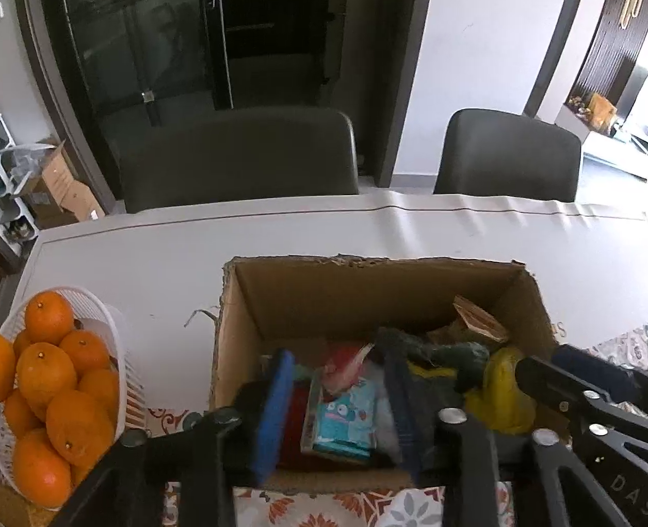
Pixel (360,524) sits 0.226 metres from the camera.
Seen from the camera, pixel (561,430) lies at a depth of 0.149 metres.
Along the camera's viewing axis, pixel (440,490) is 0.243 metres out.
The camera is separated from pixel (378,10) by 0.984 metres.
Of pixel (353,336) and pixel (585,237), the one in front from the camera's view is pixel (353,336).
